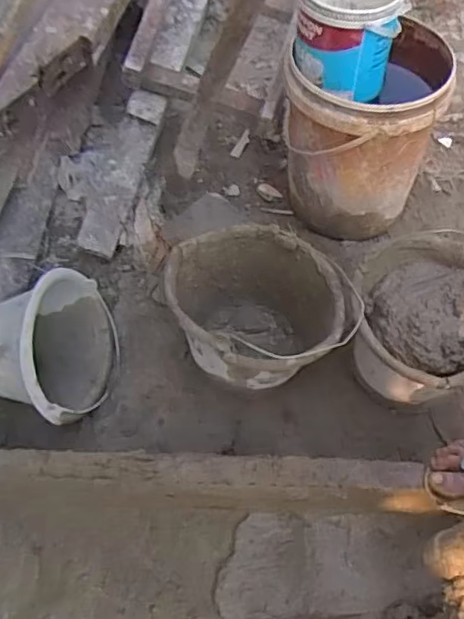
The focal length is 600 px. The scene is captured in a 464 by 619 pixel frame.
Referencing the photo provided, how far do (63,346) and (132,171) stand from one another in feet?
1.39

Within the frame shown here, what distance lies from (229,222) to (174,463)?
617mm

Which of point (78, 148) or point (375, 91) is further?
point (78, 148)

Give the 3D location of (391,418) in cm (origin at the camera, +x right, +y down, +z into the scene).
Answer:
(29.4, 19.9, 110.0)

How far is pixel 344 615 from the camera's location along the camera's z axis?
36.57 inches

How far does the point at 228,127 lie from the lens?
148.7cm

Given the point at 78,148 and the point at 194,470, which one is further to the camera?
the point at 78,148

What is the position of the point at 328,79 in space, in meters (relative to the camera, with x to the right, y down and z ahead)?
(0.172, -0.408, 1.060)

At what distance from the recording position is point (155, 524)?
102.8 cm

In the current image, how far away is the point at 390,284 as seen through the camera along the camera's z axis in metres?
1.09

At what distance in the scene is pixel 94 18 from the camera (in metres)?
1.26

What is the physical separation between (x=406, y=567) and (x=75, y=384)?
0.65 metres

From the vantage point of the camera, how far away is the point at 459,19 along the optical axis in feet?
5.54

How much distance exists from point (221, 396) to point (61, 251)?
506 mm

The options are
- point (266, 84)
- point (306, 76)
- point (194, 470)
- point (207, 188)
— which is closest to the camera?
point (194, 470)

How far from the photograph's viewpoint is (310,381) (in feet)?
3.76

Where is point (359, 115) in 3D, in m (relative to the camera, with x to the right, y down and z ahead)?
(0.216, -0.330, 1.013)

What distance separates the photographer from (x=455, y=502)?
862 millimetres

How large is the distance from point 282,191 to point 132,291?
1.381 ft

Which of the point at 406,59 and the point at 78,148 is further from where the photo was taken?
the point at 78,148

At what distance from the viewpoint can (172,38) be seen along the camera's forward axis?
1.45 metres

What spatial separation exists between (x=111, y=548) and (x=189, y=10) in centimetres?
125.4

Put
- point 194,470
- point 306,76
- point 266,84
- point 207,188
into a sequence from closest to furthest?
point 194,470
point 306,76
point 207,188
point 266,84
